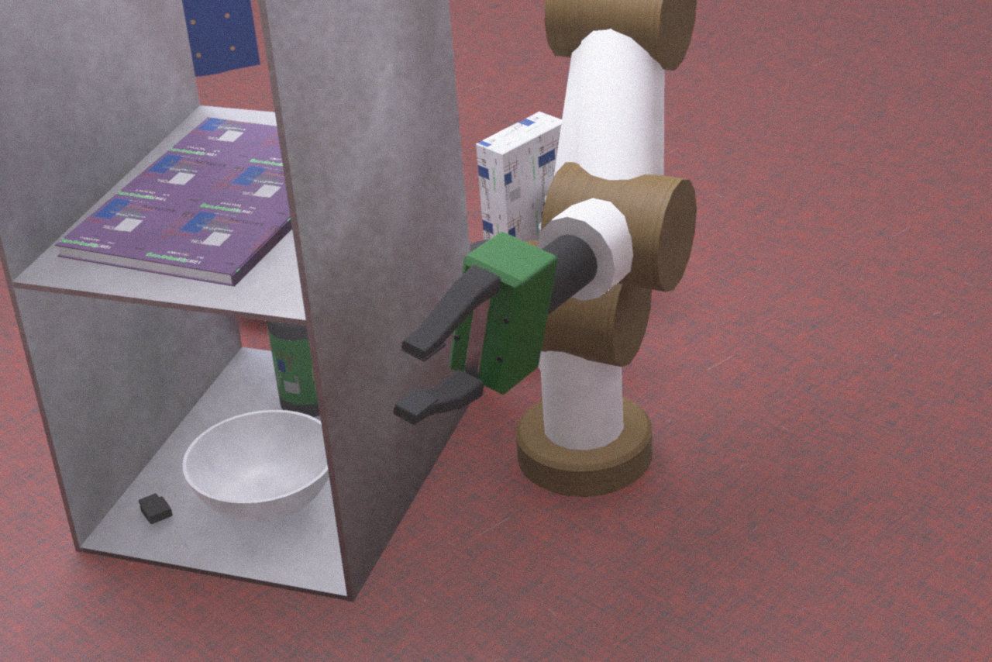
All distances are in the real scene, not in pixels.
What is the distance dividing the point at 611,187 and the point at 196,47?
689 millimetres

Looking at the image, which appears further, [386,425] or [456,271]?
[456,271]

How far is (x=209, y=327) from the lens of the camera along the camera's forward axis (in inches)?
65.06

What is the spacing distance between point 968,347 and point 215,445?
2.359 feet

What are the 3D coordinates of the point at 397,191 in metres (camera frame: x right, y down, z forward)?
(-0.079, -0.112, 1.381)

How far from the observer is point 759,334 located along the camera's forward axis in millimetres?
1692

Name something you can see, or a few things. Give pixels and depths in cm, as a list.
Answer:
- book (194, 208): 138.8 cm
- bowl (258, 465): 154.0 cm

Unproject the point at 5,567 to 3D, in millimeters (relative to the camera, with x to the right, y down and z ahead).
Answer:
(-419, 202, 1466)

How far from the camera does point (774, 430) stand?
1557 mm

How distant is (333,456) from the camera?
4.336ft

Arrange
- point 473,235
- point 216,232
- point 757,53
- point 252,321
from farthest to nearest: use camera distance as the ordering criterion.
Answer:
point 757,53 → point 473,235 → point 252,321 → point 216,232

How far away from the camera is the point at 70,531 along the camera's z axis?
1466 mm

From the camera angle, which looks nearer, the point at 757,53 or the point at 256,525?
the point at 256,525

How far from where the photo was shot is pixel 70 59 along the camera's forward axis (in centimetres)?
136.9

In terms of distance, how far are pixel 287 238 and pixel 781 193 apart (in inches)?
29.69

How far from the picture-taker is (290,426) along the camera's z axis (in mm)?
1539

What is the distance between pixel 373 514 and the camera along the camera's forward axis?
1419 mm

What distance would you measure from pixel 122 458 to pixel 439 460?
0.28 metres
